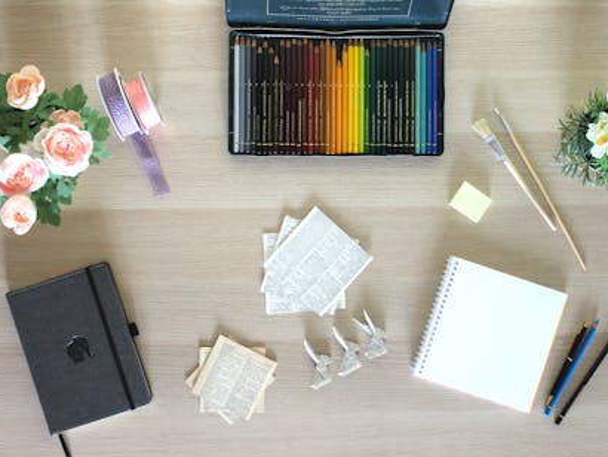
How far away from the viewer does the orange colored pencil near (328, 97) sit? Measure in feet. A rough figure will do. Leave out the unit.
4

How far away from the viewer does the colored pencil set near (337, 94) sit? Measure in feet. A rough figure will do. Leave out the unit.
4

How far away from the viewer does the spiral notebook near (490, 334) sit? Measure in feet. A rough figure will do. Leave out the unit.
4

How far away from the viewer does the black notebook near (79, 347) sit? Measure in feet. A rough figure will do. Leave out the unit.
4

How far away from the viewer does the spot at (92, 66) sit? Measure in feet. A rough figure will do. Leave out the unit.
4

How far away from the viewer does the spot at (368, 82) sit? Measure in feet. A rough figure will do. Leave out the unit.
4

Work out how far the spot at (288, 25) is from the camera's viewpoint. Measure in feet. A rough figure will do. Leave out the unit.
4

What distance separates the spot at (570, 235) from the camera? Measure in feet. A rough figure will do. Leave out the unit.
5

